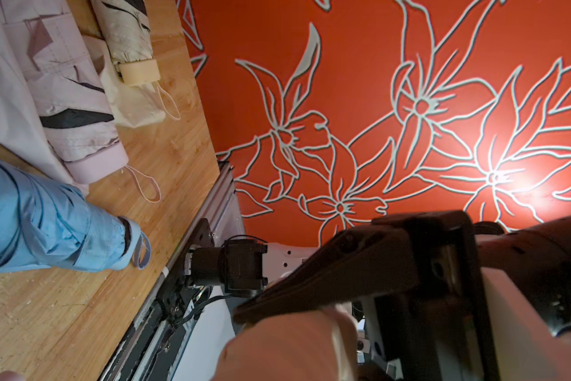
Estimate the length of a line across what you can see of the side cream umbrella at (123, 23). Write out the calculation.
Physical size ~ 5.3 cm
Edges: (102, 31), (147, 15)
Apparent size = sqrt((147 - 102)**2 + (31 - 15)**2) = 48 px
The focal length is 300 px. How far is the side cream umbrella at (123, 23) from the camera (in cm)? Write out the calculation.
Distance from the camera = focal length * physical size / apparent size = 300 * 5.3 / 48 = 33.1 cm
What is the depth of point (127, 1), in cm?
32.3
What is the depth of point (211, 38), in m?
0.614
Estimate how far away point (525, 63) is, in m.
0.572
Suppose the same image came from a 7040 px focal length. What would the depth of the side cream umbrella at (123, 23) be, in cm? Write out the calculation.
Distance from the camera = focal length * physical size / apparent size = 7040 * 5.3 / 48 = 777.3 cm
